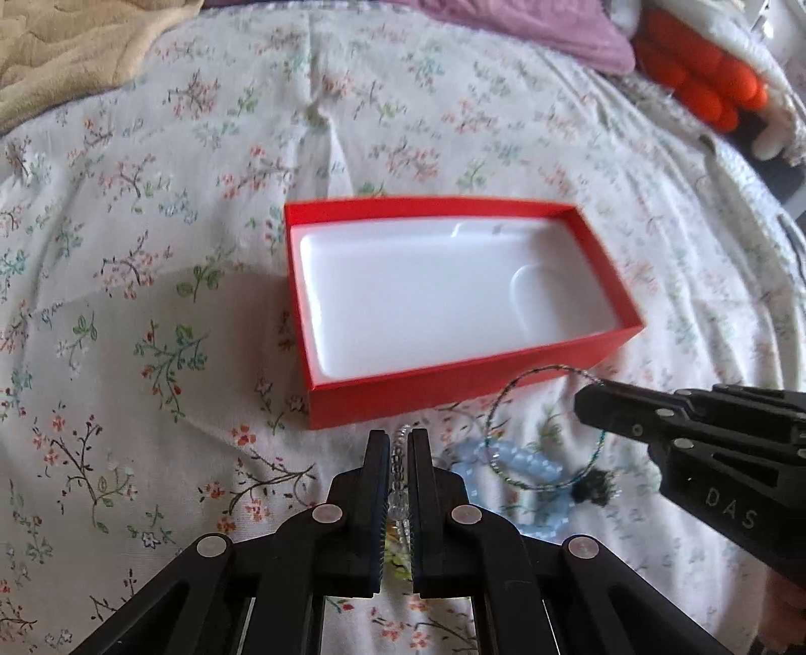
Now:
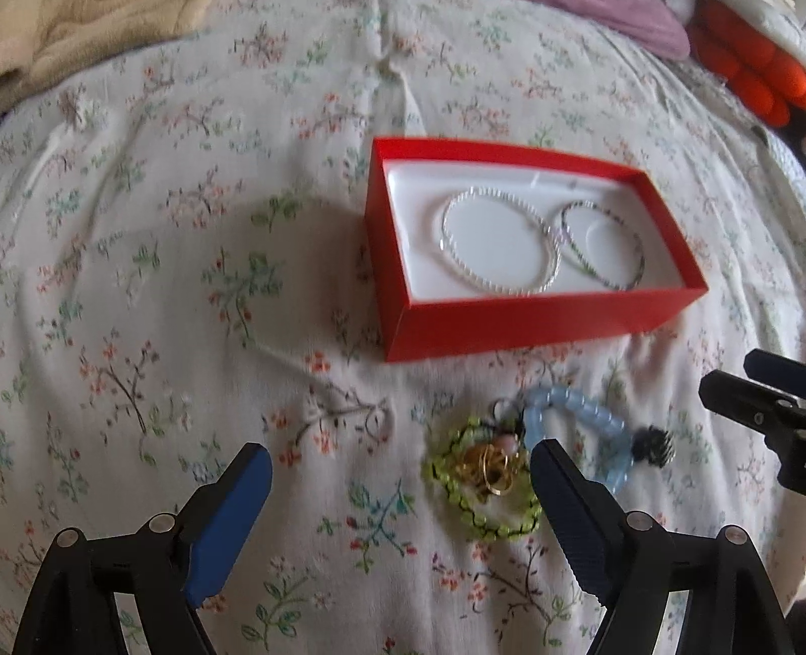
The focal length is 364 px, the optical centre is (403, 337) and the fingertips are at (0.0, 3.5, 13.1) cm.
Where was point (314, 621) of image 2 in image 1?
out of view
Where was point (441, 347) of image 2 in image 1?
[363, 413]
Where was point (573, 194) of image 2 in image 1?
[498, 238]
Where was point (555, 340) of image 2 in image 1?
[483, 393]
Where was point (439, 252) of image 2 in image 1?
[352, 320]
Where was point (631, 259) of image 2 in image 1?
[561, 301]
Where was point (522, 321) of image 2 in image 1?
[441, 383]
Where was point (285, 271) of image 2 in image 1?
[209, 343]
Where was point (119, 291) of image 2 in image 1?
[63, 362]
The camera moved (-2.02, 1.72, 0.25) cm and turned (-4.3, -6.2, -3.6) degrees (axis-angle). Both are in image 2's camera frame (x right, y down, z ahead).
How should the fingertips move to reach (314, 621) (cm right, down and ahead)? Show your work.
In image 1: out of view, so can't triangulate
Estimated depth ≈ 11.9 cm
Right of the camera ≈ -3.9 cm
Down from the camera ≈ 12.3 cm
Offset = (right, down, depth) - fingertips = (-3.9, 12.3, 11.9) - (0.0, 3.5, 13.1) = (-3.9, 8.8, -1.2) cm
Between the fingers? no
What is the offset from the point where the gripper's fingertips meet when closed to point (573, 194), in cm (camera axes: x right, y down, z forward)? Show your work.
In image 1: (498, 238)
Lens distortion: too large to triangulate
Estimated depth ≈ 18.7 cm
Right of the camera ≈ 10.1 cm
Down from the camera ≈ -8.5 cm
Offset = (right, down, depth) - fingertips = (10.1, -8.5, 18.7) - (0.0, 3.5, 13.1) = (10.1, -12.0, 5.6) cm
Between the fingers? no
